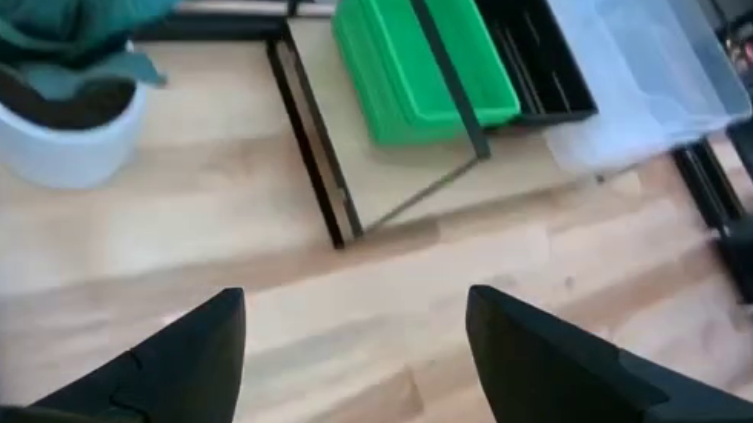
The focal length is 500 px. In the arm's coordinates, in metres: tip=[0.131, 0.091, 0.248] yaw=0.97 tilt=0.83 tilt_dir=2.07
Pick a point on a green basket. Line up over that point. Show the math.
Green basket: at (389, 59)
Going straight down, the gripper lands at: (152, 380)
Error right in the image ≈ 0.127 m
Error up in the image ≈ 0.222 m
Image right, in the arm's axes = (cos(yaw), sin(yaw)) = (cos(0.97), sin(0.97)) = (0.565, 0.825)
Image up, in the arm's axes = (-sin(yaw), cos(yaw)) = (-0.825, 0.565)
Move = error right · image right + error up · image up = 0.127 · (0.565, 0.825) + 0.222 · (-0.825, 0.565) = (-0.111, 0.230) m
Target = tip + move = (0.131, 0.091) + (-0.111, 0.230) = (0.020, 0.321) m
Length of the move = √((-0.111)² + 0.230²) = 0.255 m
Lined up before the move (within 0.02 m)? 0.255 ≥ 0.02, so no
